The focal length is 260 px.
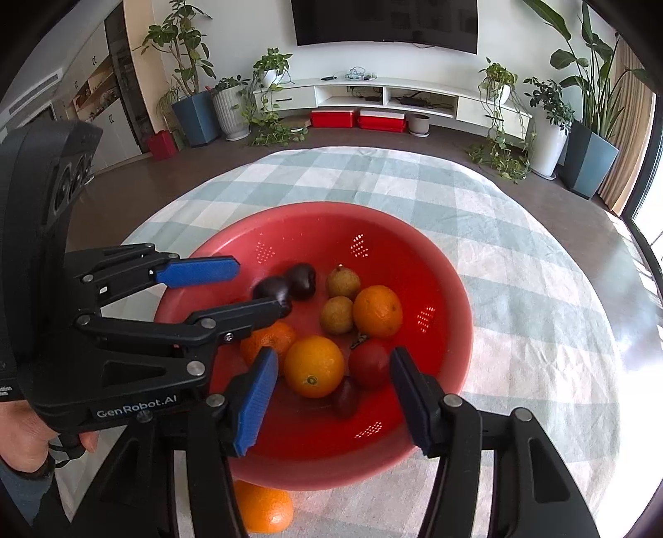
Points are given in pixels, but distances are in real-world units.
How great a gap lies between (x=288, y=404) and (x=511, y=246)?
269 mm

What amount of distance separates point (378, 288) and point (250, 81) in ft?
7.53

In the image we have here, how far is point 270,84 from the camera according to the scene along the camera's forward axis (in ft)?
4.76

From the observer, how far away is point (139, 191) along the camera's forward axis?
1619mm

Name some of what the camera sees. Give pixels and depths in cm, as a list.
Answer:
- red colander bowl (451,289): 13.6 cm
- TV cabinet (394,95): 147.0 cm
- green-white checked cloth (517,269): 20.8 cm

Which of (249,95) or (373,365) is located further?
(249,95)

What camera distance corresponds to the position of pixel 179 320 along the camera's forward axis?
0.486 feet

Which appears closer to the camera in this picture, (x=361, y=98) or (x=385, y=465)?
(x=385, y=465)

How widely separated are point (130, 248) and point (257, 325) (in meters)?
0.10

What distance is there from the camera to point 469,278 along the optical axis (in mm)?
207

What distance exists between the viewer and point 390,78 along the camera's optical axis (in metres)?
1.41

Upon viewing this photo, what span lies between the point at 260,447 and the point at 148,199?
6.787ft

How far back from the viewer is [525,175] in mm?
1233

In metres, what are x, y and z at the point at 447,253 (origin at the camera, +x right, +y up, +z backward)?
(0.112, 0.033, -0.227)

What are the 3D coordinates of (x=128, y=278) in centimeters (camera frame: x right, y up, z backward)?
(-11.8, 0.5, -11.2)

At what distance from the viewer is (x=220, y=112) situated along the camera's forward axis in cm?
161.0

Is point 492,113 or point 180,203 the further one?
point 492,113

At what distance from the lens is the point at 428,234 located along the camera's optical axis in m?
0.25
